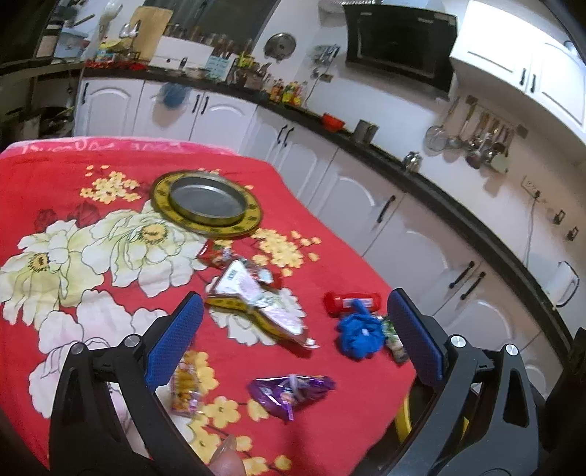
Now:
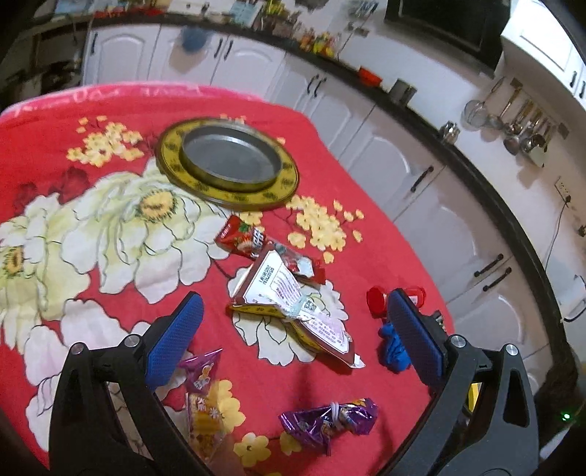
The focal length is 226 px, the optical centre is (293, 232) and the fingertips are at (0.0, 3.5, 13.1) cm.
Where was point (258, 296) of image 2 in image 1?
[225, 288]
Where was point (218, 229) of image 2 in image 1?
[198, 249]
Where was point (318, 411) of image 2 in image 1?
[279, 380]
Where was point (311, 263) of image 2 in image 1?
[271, 274]
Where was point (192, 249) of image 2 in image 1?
[179, 262]
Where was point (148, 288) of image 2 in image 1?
[147, 286]
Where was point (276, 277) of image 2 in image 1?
[239, 276]
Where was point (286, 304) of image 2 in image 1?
[248, 296]
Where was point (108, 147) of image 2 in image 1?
[112, 190]
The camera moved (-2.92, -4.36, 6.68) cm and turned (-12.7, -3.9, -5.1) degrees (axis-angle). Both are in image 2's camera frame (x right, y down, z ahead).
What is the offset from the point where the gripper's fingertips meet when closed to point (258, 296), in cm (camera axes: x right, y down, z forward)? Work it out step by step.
Same point in image 1: (225, 288)
Lens distortion: small
Without the rotation = (225, 288) rotated by (12.7, 3.9, 5.1) degrees = (241, 231)
Shift in y = 231 - 296 = -65 px
Pixels from centre = 231 - 232 = -1 px
Depth = (focal length · move down - pixels from centre · move ahead) / shift = (226 · (-4.36) - (-1) · 6.68) / (-65) = (-985.36 - (-6.68)) / (-65) = -978.68 / (-65) = 15.1 cm
Right of the camera ≈ -2.4 cm
Down from the camera ≈ 4.4 cm
Offset = (right, down, depth) - fingertips = (-2.4, 4.4, 15.1) - (0.0, 3.5, 13.1) = (-2.4, 0.9, 2.0) cm
Would the fingertips close on that exact spot? no
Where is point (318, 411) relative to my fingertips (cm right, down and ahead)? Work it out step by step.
Same point in image 1: (279, 380)
Lens distortion: too large to triangulate
Depth by eye ≈ 12.8 cm
Right of the camera ≈ 1.9 cm
Down from the camera ≈ 13.2 cm
Offset = (right, down, depth) - fingertips = (1.9, 13.2, 12.8) - (0.0, 3.5, 13.1) = (1.9, 9.7, -0.3) cm
Would the fingertips close on that exact spot? no
